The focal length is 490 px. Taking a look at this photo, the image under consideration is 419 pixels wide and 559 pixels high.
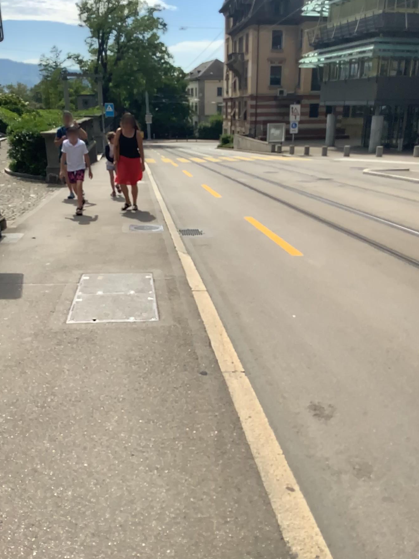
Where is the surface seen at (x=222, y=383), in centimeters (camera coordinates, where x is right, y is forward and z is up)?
(8, 303, -64)

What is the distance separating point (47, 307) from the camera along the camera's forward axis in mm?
4236

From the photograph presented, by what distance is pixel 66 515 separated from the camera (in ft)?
6.37

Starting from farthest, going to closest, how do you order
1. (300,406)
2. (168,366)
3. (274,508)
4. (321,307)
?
(321,307) → (168,366) → (300,406) → (274,508)

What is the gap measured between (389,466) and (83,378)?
1769mm

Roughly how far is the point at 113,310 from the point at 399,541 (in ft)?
9.25

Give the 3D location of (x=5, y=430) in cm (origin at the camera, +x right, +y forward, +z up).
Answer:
(-102, 247, -76)

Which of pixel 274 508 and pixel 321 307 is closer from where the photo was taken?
pixel 274 508

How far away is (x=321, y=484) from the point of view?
2.27 metres

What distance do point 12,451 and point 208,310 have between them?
7.14ft

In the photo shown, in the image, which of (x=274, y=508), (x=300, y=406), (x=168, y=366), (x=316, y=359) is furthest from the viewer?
(x=316, y=359)

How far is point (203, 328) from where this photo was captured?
384 centimetres

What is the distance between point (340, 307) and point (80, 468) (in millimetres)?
2886

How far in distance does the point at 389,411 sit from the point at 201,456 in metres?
1.21

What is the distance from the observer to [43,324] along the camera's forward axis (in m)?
3.85

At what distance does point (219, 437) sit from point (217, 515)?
528 mm

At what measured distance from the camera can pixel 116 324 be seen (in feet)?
12.7

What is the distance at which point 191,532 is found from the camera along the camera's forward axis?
1890mm

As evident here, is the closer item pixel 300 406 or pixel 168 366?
pixel 300 406

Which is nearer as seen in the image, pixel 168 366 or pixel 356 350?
pixel 168 366

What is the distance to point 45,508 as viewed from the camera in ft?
6.48

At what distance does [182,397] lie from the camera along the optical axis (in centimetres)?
284

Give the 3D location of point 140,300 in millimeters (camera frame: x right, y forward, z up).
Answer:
(-623, 4418, -191)
